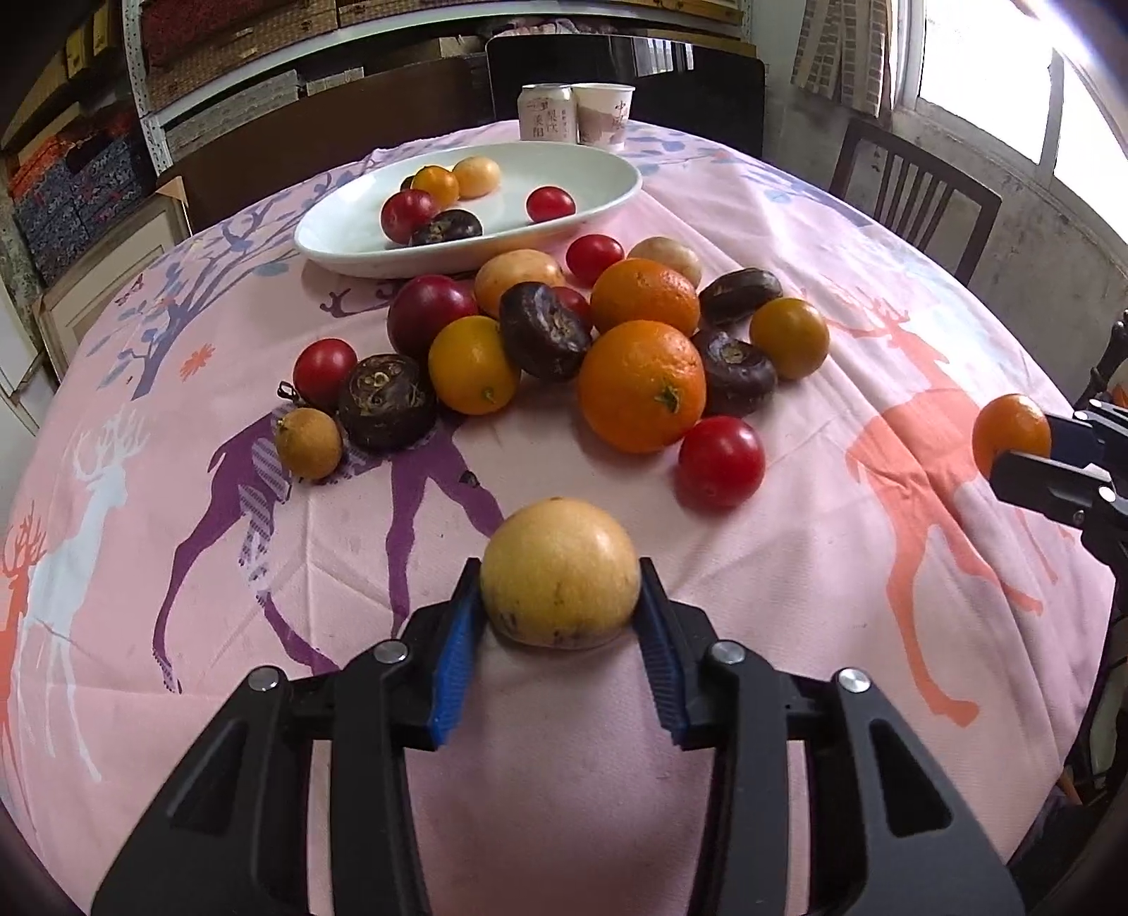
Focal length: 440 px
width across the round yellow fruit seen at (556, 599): 4 centimeters
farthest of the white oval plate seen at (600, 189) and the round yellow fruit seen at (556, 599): the white oval plate
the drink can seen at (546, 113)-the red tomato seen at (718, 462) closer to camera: the red tomato
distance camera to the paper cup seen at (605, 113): 37 centimeters
